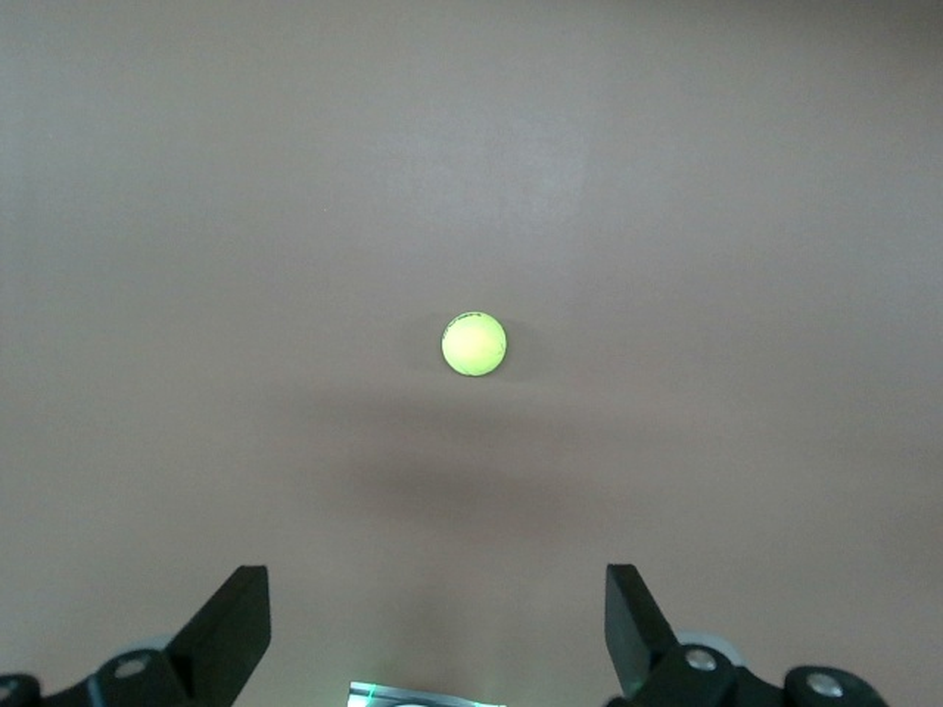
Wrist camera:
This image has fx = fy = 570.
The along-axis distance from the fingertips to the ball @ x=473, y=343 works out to 0.430 m.
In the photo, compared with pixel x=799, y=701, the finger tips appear higher.
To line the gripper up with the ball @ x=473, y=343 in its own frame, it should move 0.007 m to the right and 0.041 m up.
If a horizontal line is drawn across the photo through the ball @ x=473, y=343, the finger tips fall below it.
